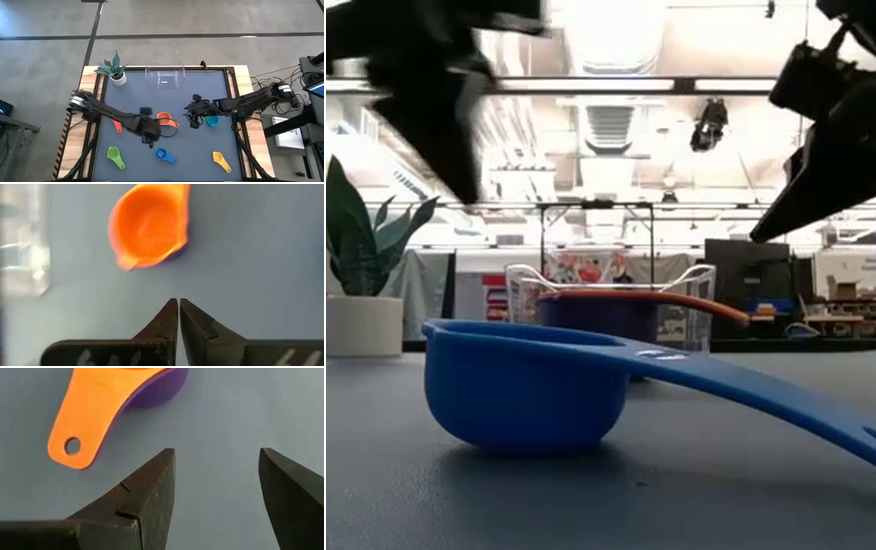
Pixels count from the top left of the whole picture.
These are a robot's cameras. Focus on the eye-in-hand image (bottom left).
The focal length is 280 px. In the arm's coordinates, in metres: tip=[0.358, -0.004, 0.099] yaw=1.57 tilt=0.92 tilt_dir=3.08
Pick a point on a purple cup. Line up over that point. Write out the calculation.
Purple cup: pixel (169, 378)
Spot straight below the gripper: (202, 522)
Error right in the image ≈ -0.028 m
Error up in the image ≈ 0.092 m
Image right, in the arm's axes = (cos(yaw), sin(yaw)) = (cos(1.57), sin(1.57)) = (0.001, 1.000)
Image up, in the arm's axes = (-sin(yaw), cos(yaw)) = (-1.000, 0.001)
Move = error right × image right + error up × image up = -0.028 × (0.001, 1.000) + 0.092 × (-1.000, 0.001) = (-0.092, -0.028) m
New position = tip + move = (0.358, -0.004) + (-0.092, -0.028) = (0.266, -0.032) m
Length of the move = √((-0.092)² + (-0.028)²) = 0.096 m
Already lined up (within 0.02 m)? 0.096 ≥ 0.02, so no
